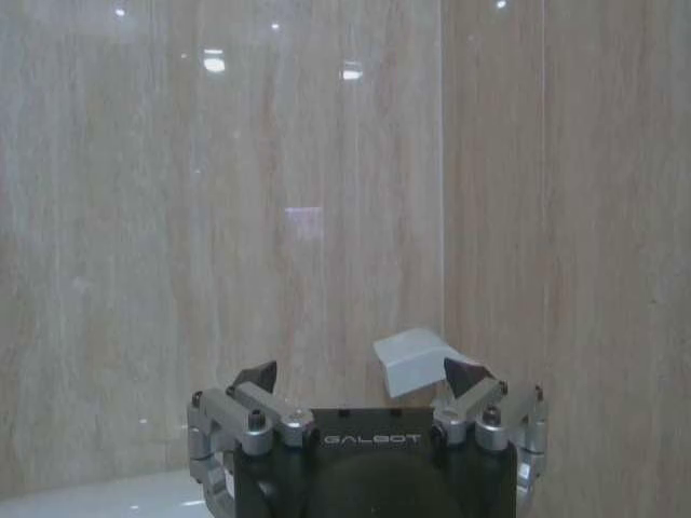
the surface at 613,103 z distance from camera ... 324 mm
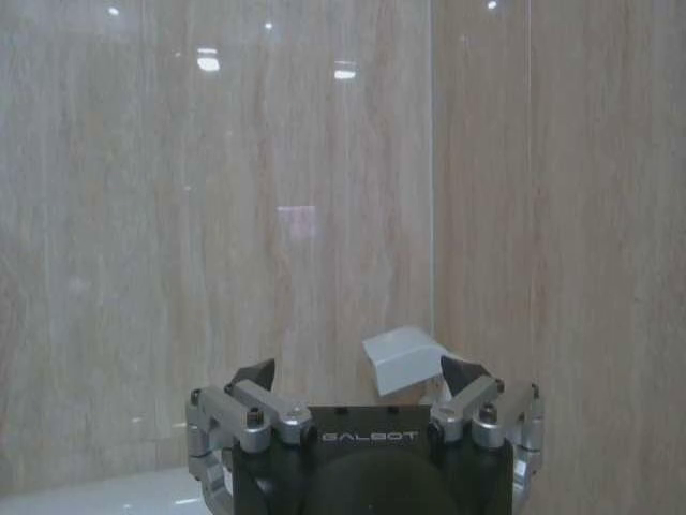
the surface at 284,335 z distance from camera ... 590 mm
